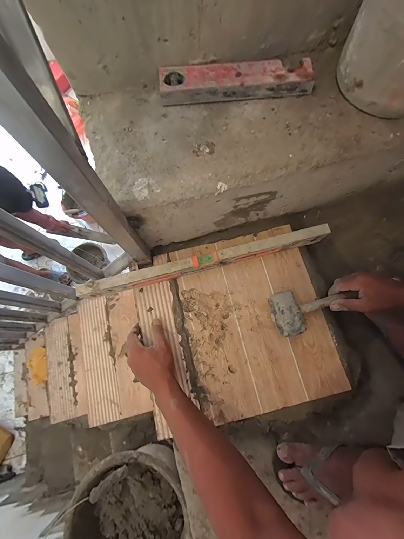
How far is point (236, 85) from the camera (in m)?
0.405
